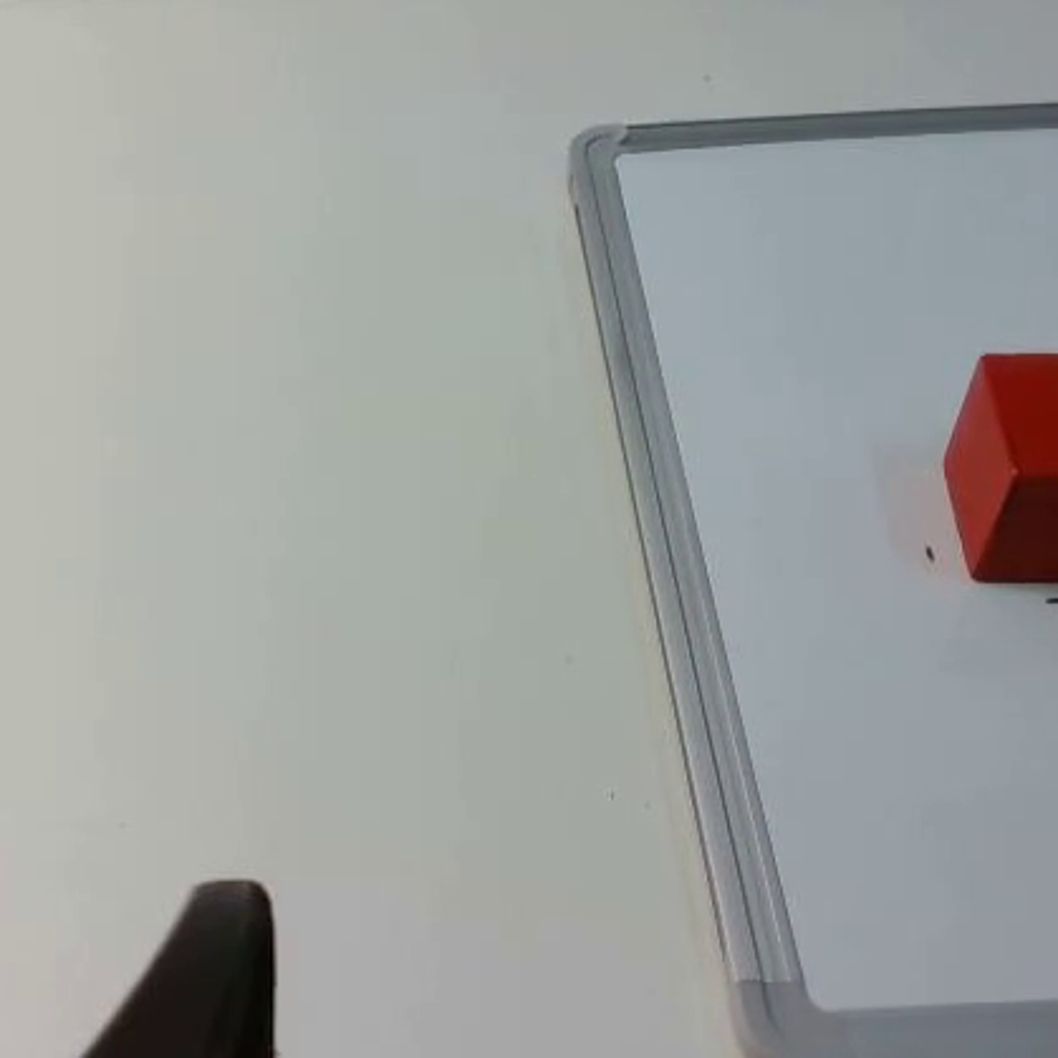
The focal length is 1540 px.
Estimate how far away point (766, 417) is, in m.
0.53
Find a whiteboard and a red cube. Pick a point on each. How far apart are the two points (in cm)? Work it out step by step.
Whiteboard: pixel (948, 725), depth: about 44.6 cm
Red cube: pixel (1049, 443), depth: about 44.0 cm
Offset in the image plane: about 8.5 cm
Depth offset = 44.6 - 44.0 = 0.6 cm
Straight-line distance = sqrt(offset in the image plane^2 + depth offset^2) = sqrt(8.5^2 + 0.6^2) = 8.5 cm
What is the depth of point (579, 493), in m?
0.52
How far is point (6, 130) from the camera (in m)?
0.68
